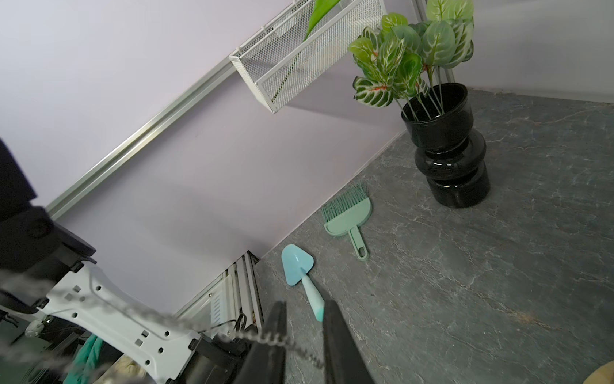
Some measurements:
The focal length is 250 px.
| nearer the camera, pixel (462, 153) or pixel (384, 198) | Pixel (462, 153) |
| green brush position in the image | (347, 219) |
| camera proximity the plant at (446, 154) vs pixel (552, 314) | Pixel (552, 314) |
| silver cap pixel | No silver cap visible |
